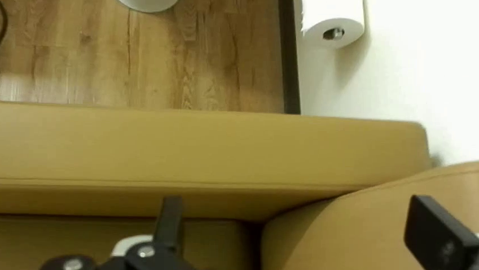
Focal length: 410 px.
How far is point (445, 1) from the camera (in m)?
0.623
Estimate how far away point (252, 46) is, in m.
1.330
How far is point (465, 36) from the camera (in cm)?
58.1
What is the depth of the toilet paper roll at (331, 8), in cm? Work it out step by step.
Physical span ≈ 11.8 cm
Endpoints: (302, 8), (363, 8)
Span in the image = 363 - 302 = 61 px
Depth = focal length × physical span / span in the image = 410 × 11.8 / 61 = 79.3 cm
